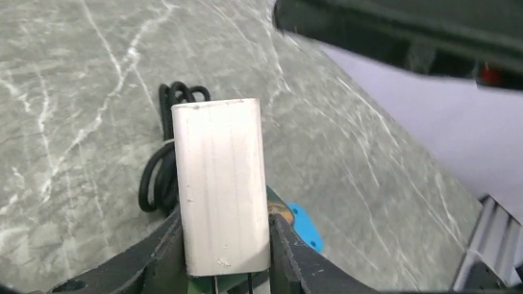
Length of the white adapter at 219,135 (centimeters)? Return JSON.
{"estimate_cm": 5.5}
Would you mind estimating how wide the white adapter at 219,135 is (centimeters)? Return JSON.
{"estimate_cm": 2.7}
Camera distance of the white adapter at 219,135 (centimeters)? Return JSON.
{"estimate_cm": 11.7}
